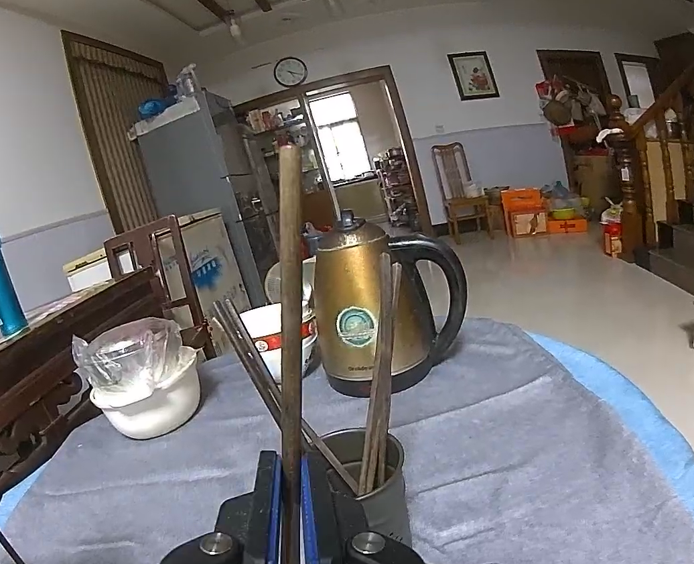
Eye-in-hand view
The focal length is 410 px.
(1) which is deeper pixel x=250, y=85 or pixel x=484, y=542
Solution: pixel x=250, y=85
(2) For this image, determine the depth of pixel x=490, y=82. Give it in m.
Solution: about 4.15 m
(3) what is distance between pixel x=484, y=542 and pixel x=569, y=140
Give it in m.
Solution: about 5.08 m
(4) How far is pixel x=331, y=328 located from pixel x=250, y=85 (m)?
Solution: about 4.53 m
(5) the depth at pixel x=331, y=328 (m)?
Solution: about 0.53 m
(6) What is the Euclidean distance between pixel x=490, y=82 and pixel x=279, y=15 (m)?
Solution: about 2.36 m
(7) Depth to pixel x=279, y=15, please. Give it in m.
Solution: about 3.57 m
